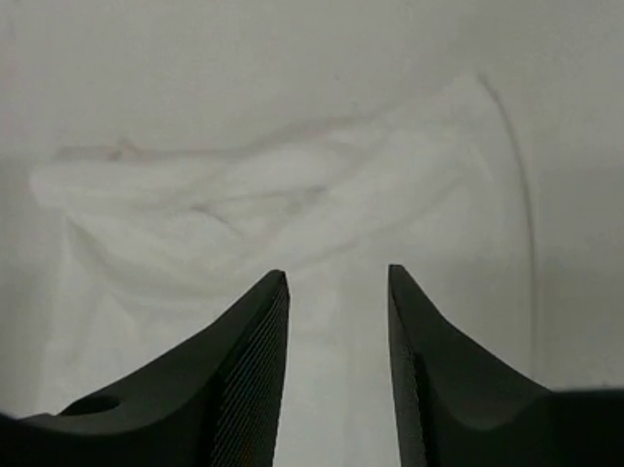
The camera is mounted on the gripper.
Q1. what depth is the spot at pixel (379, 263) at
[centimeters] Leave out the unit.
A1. 26.9

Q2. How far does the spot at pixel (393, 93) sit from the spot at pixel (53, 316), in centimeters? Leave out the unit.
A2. 30.2

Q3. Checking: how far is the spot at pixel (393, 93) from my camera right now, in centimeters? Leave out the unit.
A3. 25.7

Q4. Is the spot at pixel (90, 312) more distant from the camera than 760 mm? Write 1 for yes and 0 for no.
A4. 0

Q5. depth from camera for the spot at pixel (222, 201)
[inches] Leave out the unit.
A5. 12.9

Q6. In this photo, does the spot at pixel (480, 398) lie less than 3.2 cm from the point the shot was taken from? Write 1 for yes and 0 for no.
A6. 0

